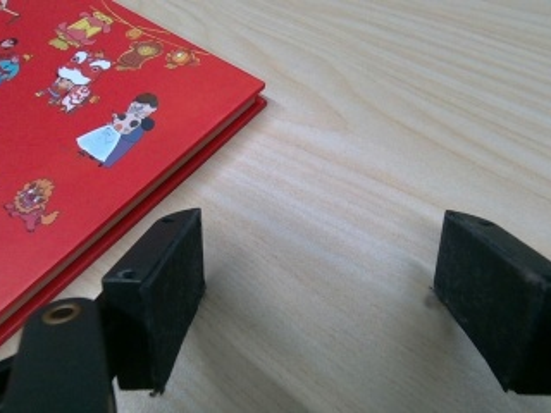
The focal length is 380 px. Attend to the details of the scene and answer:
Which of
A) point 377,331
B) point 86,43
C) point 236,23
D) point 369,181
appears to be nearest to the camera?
point 377,331

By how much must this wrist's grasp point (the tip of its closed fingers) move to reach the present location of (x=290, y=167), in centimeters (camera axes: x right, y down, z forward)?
(-0.6, -2.0, 1.4)

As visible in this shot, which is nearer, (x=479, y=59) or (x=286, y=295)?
(x=286, y=295)

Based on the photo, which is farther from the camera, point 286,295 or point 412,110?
point 412,110

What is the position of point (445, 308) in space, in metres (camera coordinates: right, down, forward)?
(0.046, 0.028, 0.101)

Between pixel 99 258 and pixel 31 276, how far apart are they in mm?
17

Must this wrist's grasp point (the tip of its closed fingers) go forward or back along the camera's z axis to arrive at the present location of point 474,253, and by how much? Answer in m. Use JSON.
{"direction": "back", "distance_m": 0.039}

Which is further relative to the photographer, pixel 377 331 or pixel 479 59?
pixel 479 59

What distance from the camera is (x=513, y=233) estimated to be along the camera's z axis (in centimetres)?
11.2

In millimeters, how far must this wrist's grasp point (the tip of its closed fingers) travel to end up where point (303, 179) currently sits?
19

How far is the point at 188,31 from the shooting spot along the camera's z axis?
0.165 meters

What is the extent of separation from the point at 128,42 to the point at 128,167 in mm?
61

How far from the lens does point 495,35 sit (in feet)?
0.528

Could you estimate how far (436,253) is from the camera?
0.359ft

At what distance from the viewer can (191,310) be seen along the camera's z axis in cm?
8.8

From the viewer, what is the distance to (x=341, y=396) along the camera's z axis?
0.296 feet

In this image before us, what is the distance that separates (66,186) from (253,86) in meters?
0.068

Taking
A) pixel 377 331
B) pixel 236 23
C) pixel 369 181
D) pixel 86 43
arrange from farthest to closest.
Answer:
pixel 236 23
pixel 86 43
pixel 369 181
pixel 377 331

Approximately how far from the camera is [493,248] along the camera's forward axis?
6.8cm

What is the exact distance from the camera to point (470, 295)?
0.075 m

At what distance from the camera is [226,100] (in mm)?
128

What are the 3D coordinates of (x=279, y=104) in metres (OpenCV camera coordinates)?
(0.002, -0.039, 0.142)

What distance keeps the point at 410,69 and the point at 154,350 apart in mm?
140

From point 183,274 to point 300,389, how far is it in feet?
0.139

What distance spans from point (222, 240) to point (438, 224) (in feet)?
0.217

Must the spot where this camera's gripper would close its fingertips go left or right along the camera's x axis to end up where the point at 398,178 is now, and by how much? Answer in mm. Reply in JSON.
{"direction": "right", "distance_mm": 30}

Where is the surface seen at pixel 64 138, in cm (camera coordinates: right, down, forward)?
(-6.7, -2.2, 12.0)
